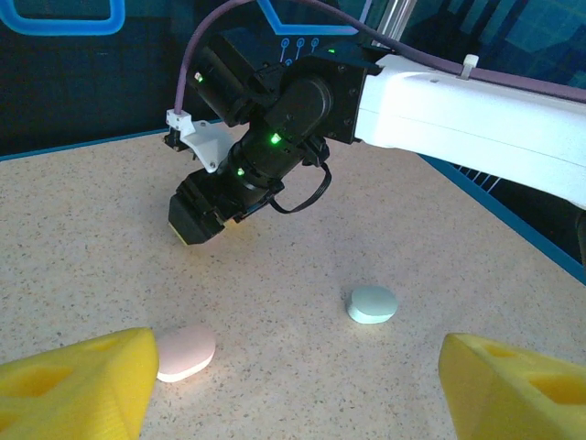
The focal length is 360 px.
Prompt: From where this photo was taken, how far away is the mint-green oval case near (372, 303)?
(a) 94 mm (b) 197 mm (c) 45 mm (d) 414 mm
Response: d

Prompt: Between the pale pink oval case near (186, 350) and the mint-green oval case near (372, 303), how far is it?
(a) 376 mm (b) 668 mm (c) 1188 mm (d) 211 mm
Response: d

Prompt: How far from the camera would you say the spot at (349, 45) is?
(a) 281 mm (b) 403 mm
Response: a

